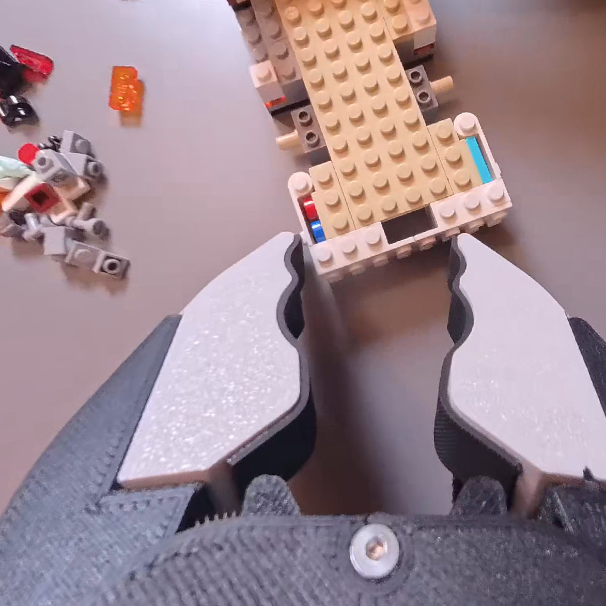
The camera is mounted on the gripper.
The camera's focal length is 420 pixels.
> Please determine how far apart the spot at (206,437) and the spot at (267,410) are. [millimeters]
10 mm
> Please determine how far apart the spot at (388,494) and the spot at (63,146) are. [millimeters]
168 mm
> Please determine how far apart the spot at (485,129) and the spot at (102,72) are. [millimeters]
149 mm
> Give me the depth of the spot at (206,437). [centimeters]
7.3 cm
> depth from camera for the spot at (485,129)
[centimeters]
13.7 cm
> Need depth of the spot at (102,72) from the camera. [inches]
6.7 in
